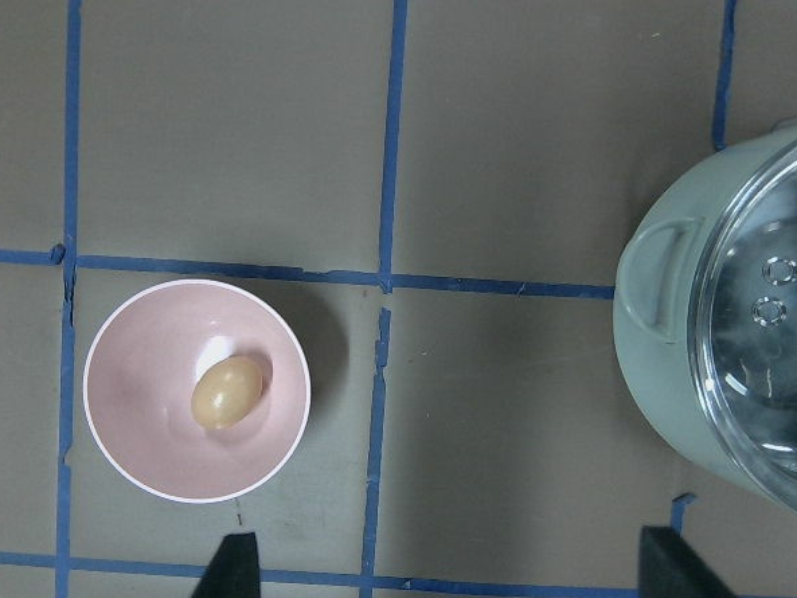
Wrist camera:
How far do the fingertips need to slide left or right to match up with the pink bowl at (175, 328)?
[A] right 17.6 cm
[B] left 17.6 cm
B
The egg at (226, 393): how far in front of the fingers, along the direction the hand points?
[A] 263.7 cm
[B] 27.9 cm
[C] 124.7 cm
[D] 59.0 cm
B
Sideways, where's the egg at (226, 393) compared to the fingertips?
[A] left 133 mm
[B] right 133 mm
A
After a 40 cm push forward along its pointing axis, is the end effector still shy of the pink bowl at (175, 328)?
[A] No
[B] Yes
A
